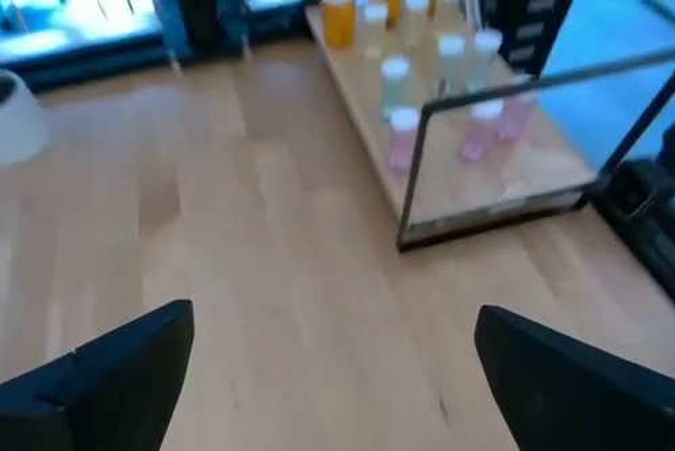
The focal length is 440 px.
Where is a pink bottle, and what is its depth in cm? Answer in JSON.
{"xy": [405, 115], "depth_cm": 39.8}
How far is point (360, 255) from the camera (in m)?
0.442
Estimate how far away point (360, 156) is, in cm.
51.9
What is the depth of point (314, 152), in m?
0.528
